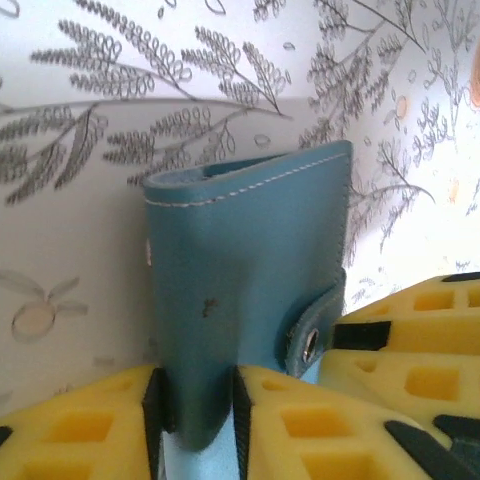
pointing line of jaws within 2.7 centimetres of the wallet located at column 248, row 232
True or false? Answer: False
